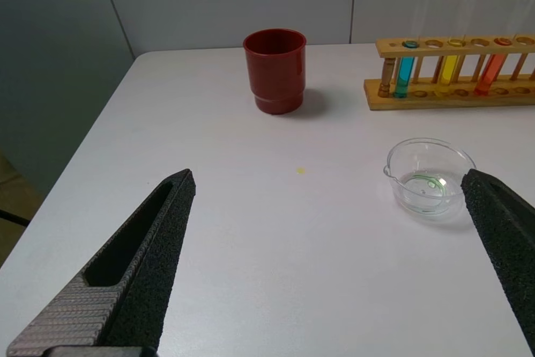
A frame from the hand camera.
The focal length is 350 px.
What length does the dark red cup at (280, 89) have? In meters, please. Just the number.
0.115
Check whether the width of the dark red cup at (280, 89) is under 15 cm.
yes
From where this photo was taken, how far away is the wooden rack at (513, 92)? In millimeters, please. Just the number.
484
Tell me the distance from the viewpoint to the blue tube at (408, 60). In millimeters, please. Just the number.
443
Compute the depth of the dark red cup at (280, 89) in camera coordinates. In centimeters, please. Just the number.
45.6
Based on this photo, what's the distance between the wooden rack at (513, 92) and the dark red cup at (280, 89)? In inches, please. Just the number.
12.9
